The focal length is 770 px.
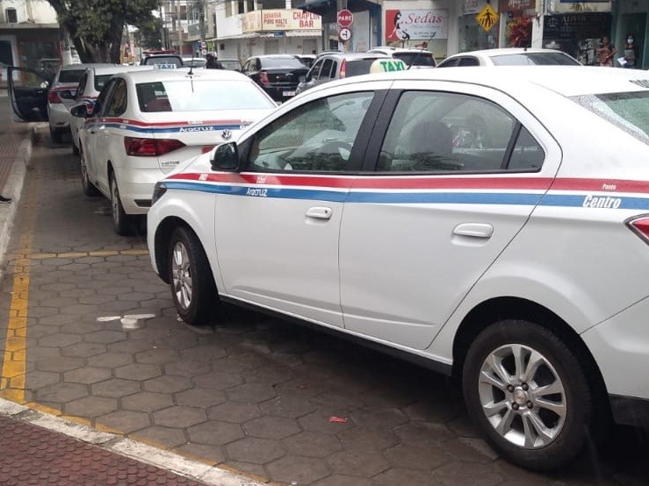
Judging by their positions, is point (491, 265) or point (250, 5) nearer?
point (491, 265)

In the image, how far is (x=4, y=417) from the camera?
146 inches

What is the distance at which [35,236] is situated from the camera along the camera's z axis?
8.42 m

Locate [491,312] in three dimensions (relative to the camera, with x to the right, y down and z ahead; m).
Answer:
(0.74, 0.31, 3.43)

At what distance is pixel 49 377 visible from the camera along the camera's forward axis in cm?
458

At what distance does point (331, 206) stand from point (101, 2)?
81.3ft

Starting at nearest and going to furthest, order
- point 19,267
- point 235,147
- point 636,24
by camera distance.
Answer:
point 235,147 < point 19,267 < point 636,24

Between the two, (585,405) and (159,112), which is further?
(159,112)

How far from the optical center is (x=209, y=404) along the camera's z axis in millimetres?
4202

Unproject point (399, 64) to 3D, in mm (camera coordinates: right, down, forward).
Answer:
(1037, -2489, 10718)

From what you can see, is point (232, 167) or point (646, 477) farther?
point (232, 167)

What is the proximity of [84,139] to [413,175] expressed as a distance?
6836mm

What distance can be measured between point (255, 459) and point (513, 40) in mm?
25577

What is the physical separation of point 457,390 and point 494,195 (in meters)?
1.50

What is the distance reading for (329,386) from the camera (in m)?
4.45

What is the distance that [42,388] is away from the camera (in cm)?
443

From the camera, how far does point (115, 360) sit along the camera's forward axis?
485 centimetres

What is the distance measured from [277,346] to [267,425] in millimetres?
1172

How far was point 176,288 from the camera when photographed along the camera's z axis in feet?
18.0

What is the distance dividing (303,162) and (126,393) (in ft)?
5.48

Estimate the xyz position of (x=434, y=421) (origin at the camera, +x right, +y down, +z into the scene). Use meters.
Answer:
(0.57, 0.93, 4.02)

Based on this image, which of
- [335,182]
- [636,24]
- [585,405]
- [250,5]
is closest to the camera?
[585,405]

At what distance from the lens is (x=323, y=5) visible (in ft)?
135
